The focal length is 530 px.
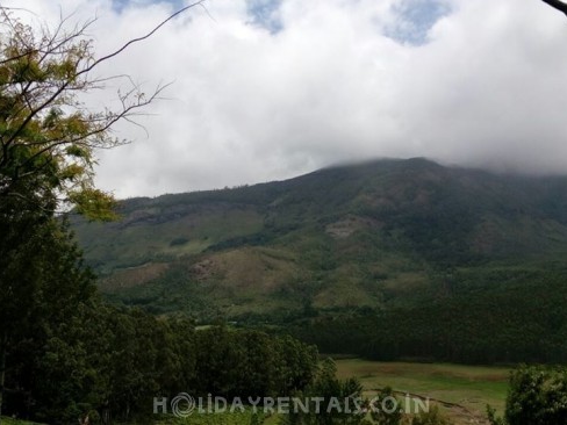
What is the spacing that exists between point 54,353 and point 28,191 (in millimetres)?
26372

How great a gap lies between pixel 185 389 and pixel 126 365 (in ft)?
56.7

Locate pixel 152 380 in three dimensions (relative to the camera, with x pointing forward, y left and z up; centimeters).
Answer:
(5769, 1416, -1818)

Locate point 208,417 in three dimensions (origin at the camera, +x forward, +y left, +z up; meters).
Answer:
(64.01, 9.02, -24.67)

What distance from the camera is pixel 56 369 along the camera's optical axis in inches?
1475

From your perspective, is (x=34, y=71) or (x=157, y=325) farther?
(x=157, y=325)

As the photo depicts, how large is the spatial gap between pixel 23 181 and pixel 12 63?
423 centimetres

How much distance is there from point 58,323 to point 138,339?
24085 mm

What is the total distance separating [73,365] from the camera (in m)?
38.1

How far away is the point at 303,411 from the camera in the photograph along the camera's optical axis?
2830 cm

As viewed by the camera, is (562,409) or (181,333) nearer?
(562,409)

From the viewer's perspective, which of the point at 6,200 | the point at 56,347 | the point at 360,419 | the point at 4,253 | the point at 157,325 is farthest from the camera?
the point at 157,325

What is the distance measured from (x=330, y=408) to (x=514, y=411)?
1178cm

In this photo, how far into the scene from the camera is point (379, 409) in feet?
85.7

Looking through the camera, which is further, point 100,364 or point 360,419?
point 100,364

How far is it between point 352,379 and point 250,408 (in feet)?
184

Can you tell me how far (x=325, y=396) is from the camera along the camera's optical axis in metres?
28.1

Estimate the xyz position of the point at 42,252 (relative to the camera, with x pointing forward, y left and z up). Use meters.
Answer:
(21.01, 9.49, -1.58)

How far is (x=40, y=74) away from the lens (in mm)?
9030

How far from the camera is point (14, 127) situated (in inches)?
372

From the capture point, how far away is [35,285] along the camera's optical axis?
2051cm

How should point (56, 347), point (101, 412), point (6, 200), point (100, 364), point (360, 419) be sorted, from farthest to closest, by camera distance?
point (101, 412) → point (100, 364) → point (56, 347) → point (360, 419) → point (6, 200)

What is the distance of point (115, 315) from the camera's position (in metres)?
59.9
